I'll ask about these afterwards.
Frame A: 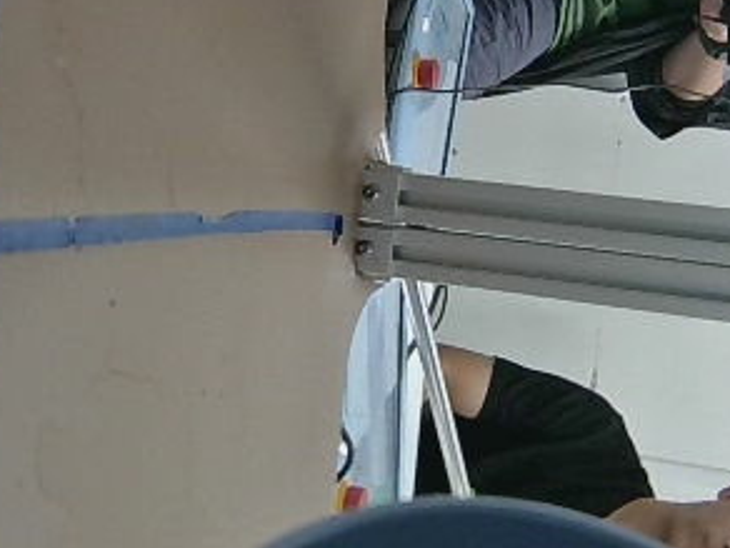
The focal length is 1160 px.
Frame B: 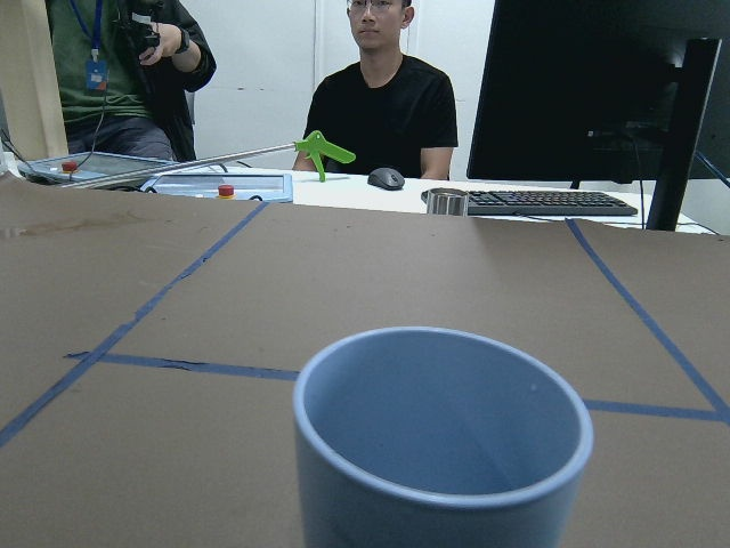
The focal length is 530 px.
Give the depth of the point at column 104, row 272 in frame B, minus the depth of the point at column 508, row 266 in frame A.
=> -0.178 m
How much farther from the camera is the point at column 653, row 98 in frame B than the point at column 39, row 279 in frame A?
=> 0.393 m
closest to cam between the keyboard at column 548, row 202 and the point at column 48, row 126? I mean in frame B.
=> the keyboard at column 548, row 202
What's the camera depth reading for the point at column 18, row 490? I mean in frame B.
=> 0.238 m
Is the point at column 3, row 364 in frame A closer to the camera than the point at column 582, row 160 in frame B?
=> yes
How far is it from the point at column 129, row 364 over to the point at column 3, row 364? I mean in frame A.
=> 0.082 m
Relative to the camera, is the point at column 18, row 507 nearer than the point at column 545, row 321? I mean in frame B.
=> yes
